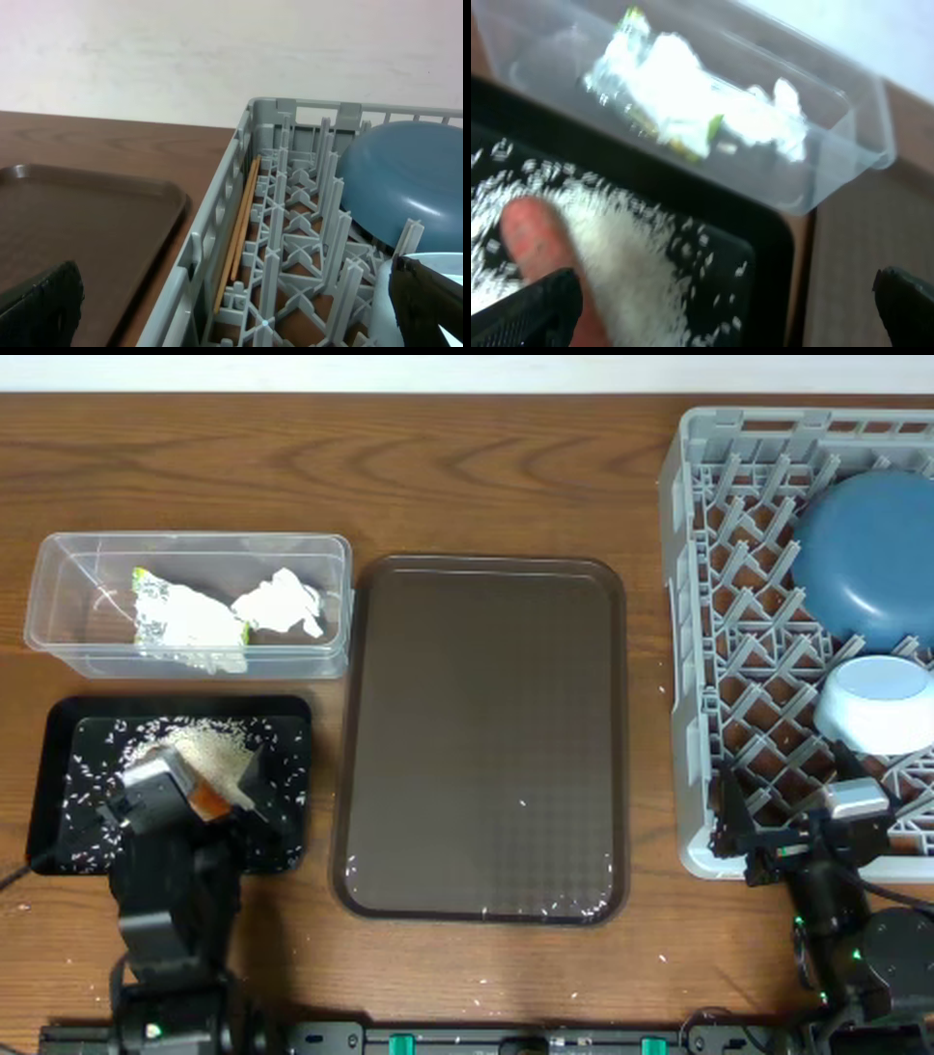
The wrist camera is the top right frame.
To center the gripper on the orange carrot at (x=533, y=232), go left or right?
Left

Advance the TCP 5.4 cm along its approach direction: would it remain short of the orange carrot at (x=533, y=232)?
Yes

